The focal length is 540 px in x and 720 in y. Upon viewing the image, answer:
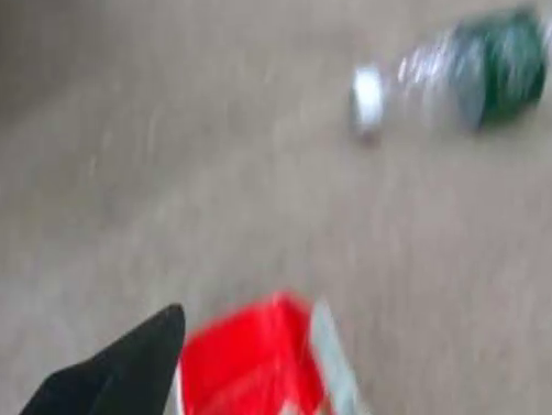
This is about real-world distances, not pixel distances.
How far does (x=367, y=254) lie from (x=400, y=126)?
10.5 centimetres

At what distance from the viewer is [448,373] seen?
11.93 inches

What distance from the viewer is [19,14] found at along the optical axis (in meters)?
0.508

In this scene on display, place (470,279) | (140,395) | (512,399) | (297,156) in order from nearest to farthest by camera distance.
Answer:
(140,395), (512,399), (470,279), (297,156)

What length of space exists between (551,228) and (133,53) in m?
0.349

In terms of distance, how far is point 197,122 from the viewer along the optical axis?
1.401ft

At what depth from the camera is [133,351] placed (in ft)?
0.354

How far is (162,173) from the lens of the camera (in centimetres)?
39.8

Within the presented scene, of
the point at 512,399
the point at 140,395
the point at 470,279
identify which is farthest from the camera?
the point at 470,279

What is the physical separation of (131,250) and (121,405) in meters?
0.267

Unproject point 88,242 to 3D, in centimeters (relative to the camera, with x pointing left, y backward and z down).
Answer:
(11.7, -36.5, 1.8)

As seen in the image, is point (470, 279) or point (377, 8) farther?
point (377, 8)

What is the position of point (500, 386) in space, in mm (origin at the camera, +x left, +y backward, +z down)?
(-131, -297, 79)

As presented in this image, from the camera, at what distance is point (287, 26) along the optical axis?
0.499 m

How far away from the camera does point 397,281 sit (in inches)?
13.38

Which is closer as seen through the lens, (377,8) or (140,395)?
(140,395)

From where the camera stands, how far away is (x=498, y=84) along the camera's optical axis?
38.9 cm

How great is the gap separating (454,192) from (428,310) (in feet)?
0.287

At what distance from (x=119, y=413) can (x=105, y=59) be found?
0.405m

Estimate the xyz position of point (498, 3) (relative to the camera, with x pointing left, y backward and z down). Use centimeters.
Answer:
(-22.5, -52.6, -15.5)

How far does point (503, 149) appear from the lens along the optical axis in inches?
16.06

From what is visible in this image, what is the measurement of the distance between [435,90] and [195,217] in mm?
192

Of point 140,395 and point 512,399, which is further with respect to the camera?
point 512,399
